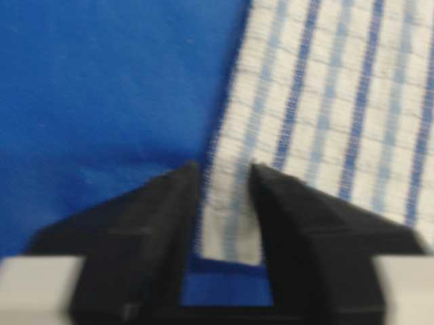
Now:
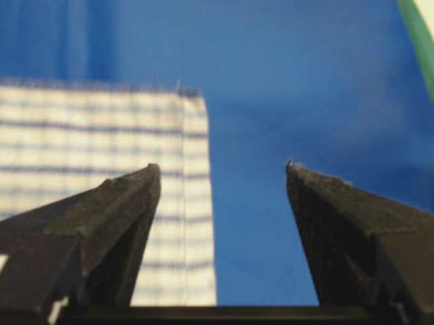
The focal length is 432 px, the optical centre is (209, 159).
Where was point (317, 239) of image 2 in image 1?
on the gripper
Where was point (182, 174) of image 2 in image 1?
out of view
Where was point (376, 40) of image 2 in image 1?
out of view
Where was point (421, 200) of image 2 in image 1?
out of view
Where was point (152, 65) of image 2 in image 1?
out of view
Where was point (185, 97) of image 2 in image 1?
out of view
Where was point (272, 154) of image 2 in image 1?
out of view
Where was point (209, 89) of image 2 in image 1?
out of view
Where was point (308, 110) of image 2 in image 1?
out of view
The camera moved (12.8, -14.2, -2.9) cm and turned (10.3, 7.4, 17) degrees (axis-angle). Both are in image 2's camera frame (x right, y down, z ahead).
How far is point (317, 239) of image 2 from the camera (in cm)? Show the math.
Same point in image 1: it moves with the camera, so can't triangulate
Depth ≈ 13.3 cm
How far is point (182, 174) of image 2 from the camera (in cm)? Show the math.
Same point in image 1: out of view, so can't triangulate
Depth ≈ 27.9 cm
